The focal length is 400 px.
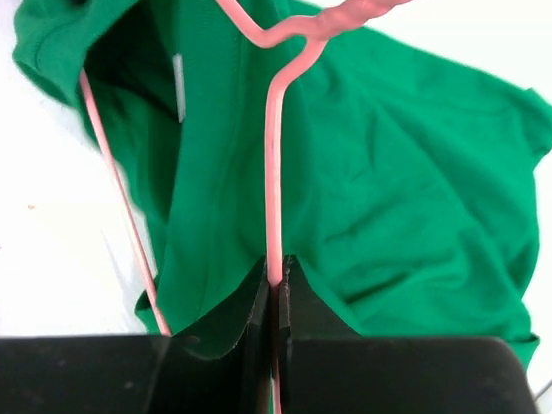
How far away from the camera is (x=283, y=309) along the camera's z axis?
0.305 ft

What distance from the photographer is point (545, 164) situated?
35.8 centimetres

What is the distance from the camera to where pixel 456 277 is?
27.3 centimetres

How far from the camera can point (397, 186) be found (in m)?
0.284

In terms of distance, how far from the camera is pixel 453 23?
1.148ft

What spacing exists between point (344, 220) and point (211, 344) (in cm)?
20.6

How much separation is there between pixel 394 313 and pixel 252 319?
194 millimetres

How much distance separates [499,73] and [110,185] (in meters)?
0.348

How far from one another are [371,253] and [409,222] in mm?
39

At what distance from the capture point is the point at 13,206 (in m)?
0.216

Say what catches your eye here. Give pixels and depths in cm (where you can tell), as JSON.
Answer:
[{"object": "t-shirt", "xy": [412, 171], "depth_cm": 28.7}, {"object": "hanger wire", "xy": [270, 161]}]

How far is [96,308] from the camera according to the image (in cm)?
22.0

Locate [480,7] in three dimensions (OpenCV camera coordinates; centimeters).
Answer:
(19.5, -19.0, 36.7)

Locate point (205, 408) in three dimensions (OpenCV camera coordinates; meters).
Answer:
(-0.008, 0.024, 0.047)

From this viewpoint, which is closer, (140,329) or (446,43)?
(140,329)

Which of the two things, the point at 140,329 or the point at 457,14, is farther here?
the point at 457,14

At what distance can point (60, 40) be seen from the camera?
0.158 m

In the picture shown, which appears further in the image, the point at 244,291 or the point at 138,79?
the point at 138,79
